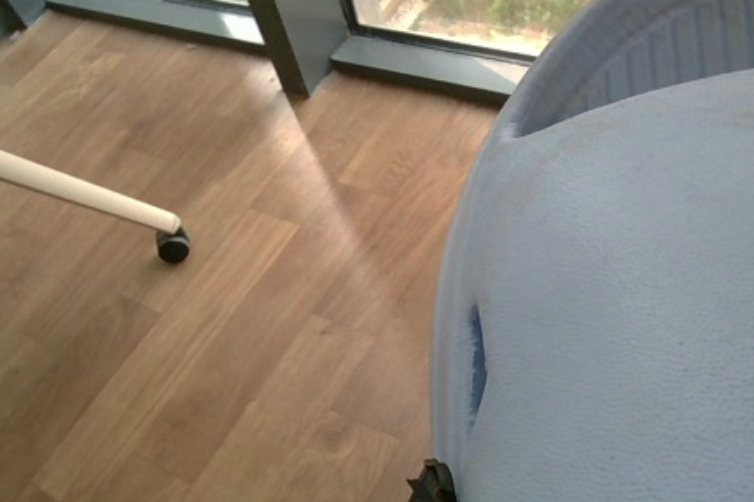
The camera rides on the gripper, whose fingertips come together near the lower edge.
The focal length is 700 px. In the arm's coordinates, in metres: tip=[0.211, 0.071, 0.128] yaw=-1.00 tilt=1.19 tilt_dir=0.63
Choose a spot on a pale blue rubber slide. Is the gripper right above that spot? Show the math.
Pale blue rubber slide: pixel (714, 308)
Spot straight below the gripper: (458, 480)
Error right in the image ≈ 0.026 m
Error up in the image ≈ -0.002 m
Image right, in the arm's axes = (cos(yaw), sin(yaw)) = (cos(-1.00), sin(-1.00)) = (0.540, -0.841)
Image up, in the arm's axes = (-sin(yaw), cos(yaw)) = (0.841, 0.540)
Move = error right · image right + error up · image up = 0.026 · (0.540, -0.841) + (-0.002) · (0.841, 0.540) = (0.012, -0.023) m
Target = tip + move = (0.211, 0.071) + (0.012, -0.023) = (0.223, 0.048) m
Length of the move = √(0.012² + (-0.023)²) = 0.026 m
Lined up (within 0.02 m)? 0.026 ≥ 0.02, so no
